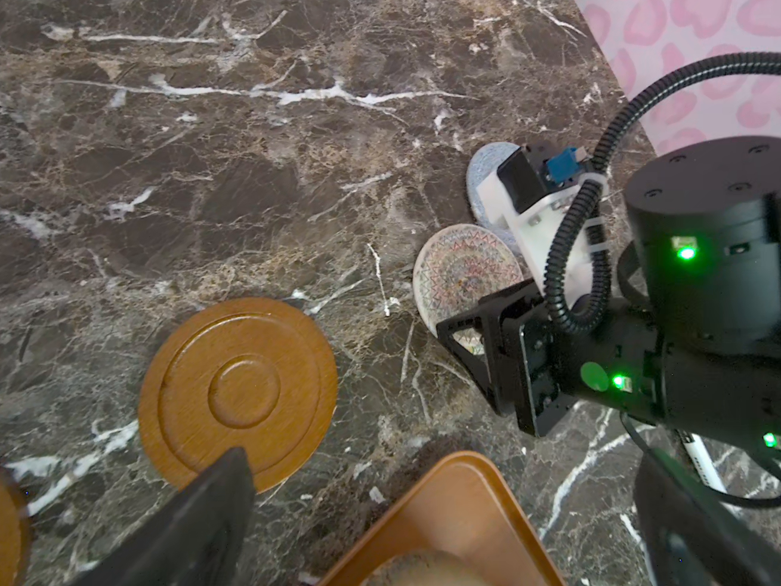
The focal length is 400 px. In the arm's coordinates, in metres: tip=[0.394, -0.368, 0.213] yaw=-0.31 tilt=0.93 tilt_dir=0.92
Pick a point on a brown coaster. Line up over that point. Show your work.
Brown coaster: at (238, 385)
Spot straight below the gripper: (311, 440)
Offset right in the picture ~ -0.046 m
Offset up in the picture ~ 0.030 m
Picture right, in the arm's axes = (cos(yaw), sin(yaw)) = (cos(-0.31), sin(-0.31)) = (0.952, -0.305)
Picture up, in the arm's axes = (-sin(yaw), cos(yaw)) = (0.305, 0.952)
Move = offset right * picture right + offset up * picture up = -0.046 * (0.952, -0.305) + 0.030 * (0.305, 0.952) = (-0.035, 0.043) m
Goal = tip + move = (0.394, -0.368) + (-0.035, 0.043) = (0.359, -0.325) m
Distance to move = sqrt((-0.035)**2 + 0.043**2) = 0.055 m
Lined up before moving (within 0.02 m)? 0.055 >= 0.02, so no
